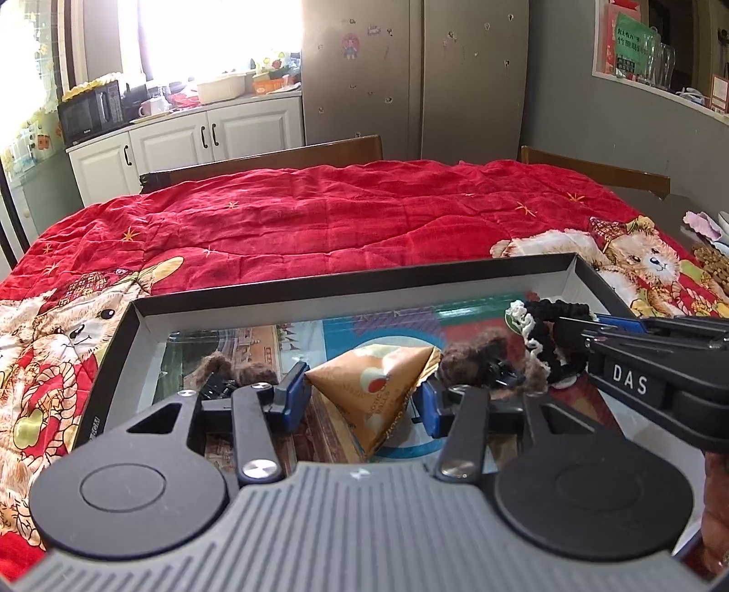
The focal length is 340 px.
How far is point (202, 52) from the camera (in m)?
1.469
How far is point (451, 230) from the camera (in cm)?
32.0
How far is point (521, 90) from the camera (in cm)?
113.7
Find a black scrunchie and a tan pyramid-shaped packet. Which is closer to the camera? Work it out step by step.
Black scrunchie: at (547, 311), depth: about 17.2 cm
Tan pyramid-shaped packet: at (370, 383), depth: about 13.1 cm
Comparison: 13.1 < 17.2
Answer: tan pyramid-shaped packet
